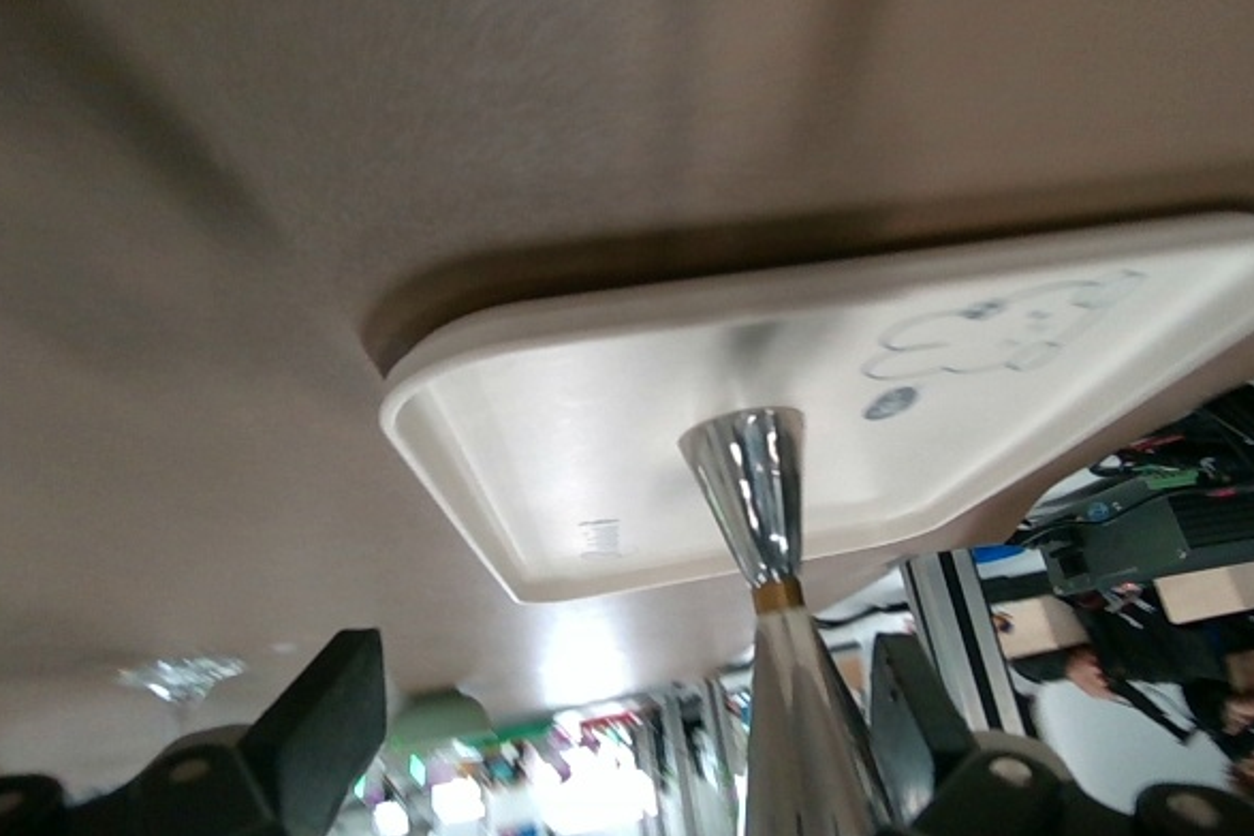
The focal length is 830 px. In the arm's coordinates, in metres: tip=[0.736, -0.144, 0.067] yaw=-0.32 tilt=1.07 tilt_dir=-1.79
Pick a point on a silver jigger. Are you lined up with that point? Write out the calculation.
Silver jigger: pixel (817, 798)
Where the gripper would land if it went straight down: (575, 367)
Error right in the image ≈ 0.038 m
Error up in the image ≈ -0.065 m
Image right, in the arm's axes = (cos(yaw), sin(yaw)) = (cos(-0.32), sin(-0.32)) = (0.949, -0.315)
Image up, in the arm's axes = (-sin(yaw), cos(yaw)) = (0.315, 0.949)
Move = error right × image right + error up × image up = 0.038 × (0.949, -0.315) + (-0.065) × (0.315, 0.949) = (0.016, -0.074) m
Target = tip + move = (0.736, -0.144) + (0.016, -0.074) = (0.752, -0.218) m
Length of the move = √(0.016² + (-0.074)²) = 0.076 m
Lined up (within 0.02 m)? 0.076 ≥ 0.02, so no
